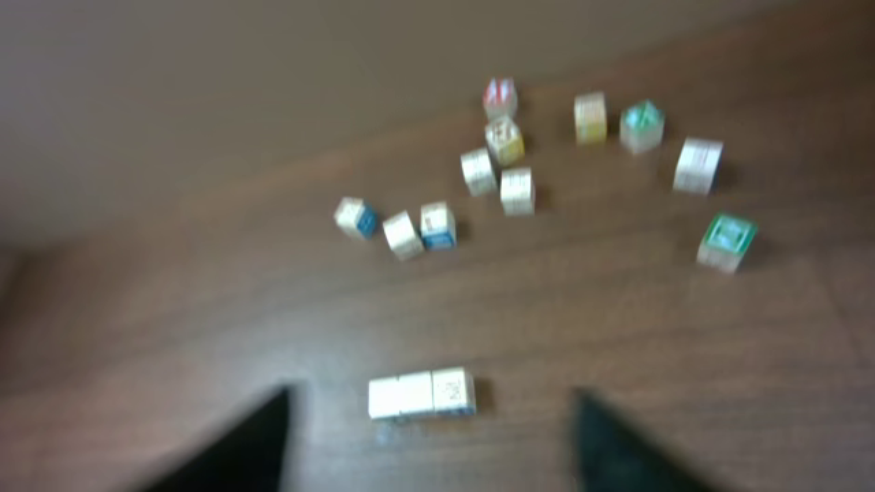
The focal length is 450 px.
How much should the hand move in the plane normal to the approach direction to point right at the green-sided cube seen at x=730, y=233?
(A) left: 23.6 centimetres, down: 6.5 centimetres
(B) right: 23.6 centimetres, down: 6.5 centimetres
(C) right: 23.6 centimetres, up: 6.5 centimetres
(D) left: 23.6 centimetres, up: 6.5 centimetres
B

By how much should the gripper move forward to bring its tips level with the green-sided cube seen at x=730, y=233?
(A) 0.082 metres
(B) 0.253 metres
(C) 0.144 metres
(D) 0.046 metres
B

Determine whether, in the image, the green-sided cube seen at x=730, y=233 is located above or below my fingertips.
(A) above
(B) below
A

